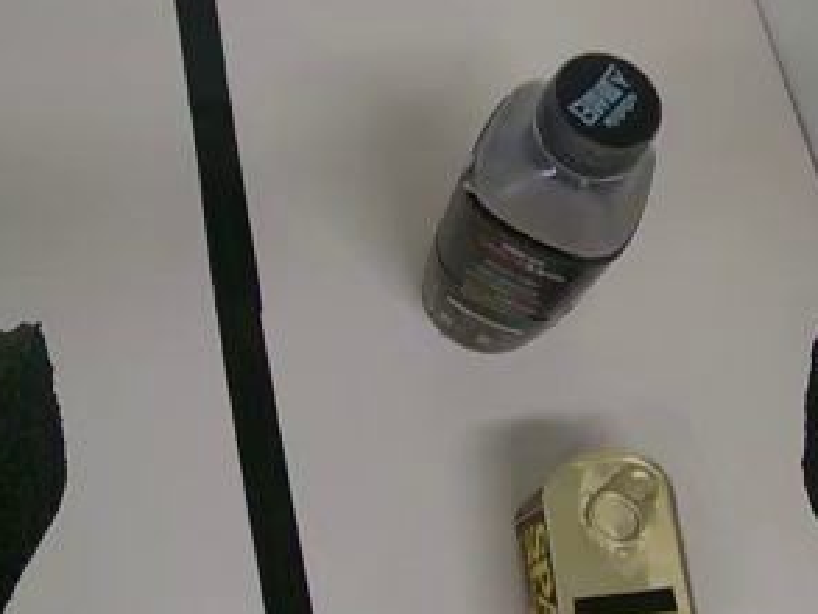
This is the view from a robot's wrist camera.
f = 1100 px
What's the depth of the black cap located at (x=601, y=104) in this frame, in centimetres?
36.4

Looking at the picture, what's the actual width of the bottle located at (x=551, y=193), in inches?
2.5

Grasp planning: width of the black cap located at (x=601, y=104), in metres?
0.037

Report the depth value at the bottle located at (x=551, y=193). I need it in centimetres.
38.3

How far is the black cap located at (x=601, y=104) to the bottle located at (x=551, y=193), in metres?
0.038

